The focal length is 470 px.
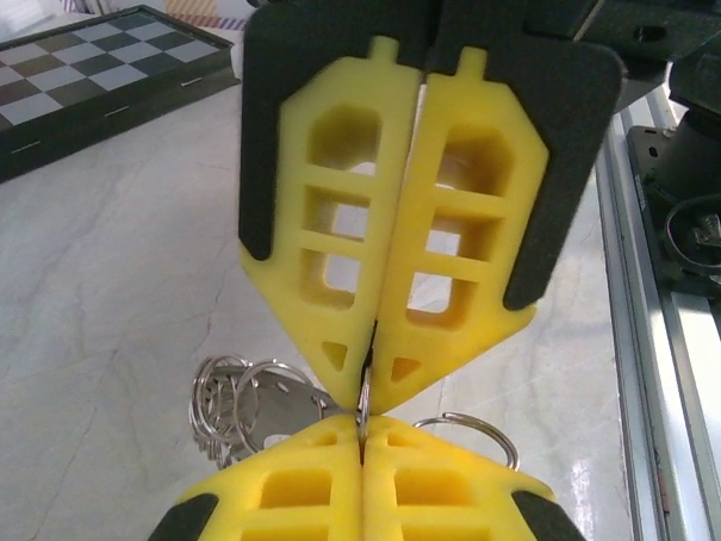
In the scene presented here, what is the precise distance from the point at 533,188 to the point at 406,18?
31 mm

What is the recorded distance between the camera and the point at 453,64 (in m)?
0.065

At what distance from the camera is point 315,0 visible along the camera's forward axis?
6.6 cm

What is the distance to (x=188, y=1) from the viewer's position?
26.96 inches

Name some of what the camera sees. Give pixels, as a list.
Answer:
- keyring (241,395)

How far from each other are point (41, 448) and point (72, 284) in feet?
0.371

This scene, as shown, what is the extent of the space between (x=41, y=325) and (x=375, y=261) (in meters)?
0.286

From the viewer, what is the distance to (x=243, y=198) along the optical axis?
77 mm

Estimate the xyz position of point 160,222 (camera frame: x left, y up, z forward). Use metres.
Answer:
(0.150, 0.036, 0.348)

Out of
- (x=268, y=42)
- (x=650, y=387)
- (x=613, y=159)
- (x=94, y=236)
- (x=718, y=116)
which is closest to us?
(x=268, y=42)

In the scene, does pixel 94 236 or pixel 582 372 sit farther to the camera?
pixel 94 236

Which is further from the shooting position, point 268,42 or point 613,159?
point 613,159

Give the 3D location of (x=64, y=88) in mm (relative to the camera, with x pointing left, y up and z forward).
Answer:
(262, 161, 408)

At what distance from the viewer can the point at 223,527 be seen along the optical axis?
0.058m

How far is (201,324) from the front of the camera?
0.283 metres

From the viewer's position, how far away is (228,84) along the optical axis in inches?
19.39

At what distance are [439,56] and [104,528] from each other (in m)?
0.238

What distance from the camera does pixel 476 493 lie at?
0.212 feet
